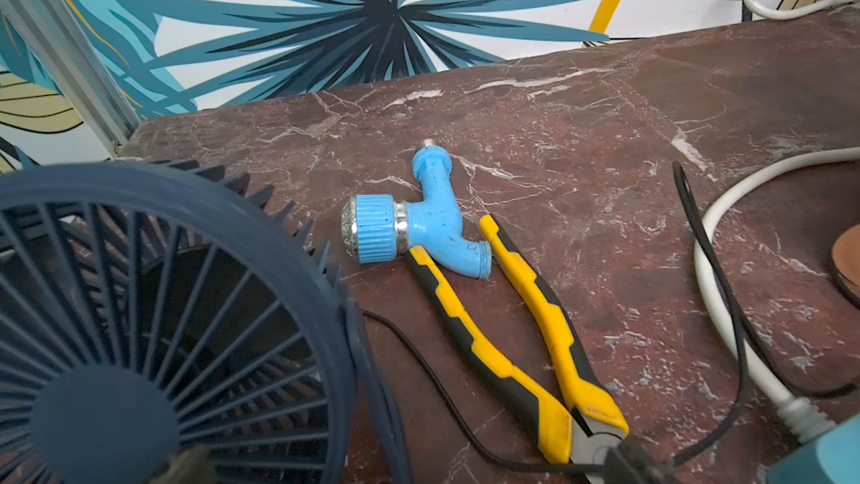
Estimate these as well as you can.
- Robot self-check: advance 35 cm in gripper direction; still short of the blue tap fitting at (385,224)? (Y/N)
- N
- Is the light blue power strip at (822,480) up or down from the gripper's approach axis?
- Down
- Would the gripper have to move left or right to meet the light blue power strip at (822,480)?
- Right
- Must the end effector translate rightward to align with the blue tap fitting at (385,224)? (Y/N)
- N
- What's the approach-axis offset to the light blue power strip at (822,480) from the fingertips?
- 22 mm
